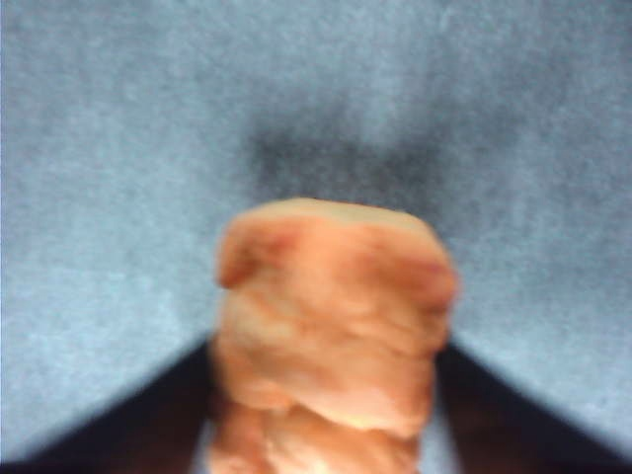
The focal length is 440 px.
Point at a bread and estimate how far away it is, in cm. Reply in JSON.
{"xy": [330, 336], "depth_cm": 8.2}
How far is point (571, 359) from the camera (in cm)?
12.9
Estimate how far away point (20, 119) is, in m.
0.136
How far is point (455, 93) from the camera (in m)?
0.115
